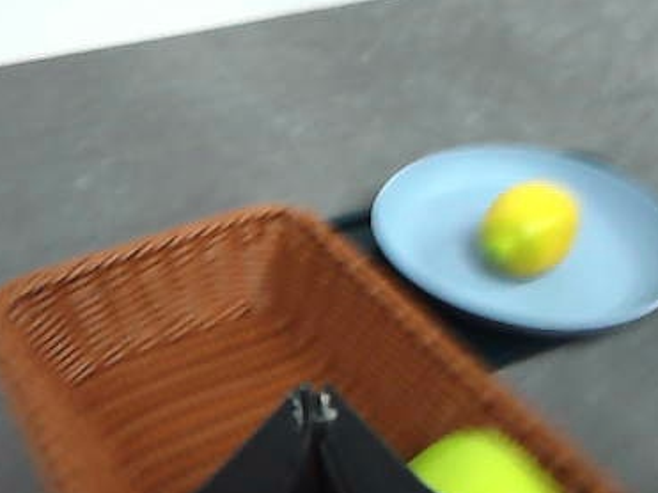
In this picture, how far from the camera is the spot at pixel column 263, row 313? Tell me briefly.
485 mm from the camera.

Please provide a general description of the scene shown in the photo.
A brown woven basket with a bright yellow-green object in it stands on a grey surface. To its right, a yellow lemon rests on a light blue plate, with something black beneath the plate. The tips of a dark gripper are visible at the bottom of the picture.

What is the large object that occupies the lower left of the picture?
A brown woven basket.

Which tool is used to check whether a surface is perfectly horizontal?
A spirit level.

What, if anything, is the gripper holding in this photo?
The gripper does not appear to be holding anything.

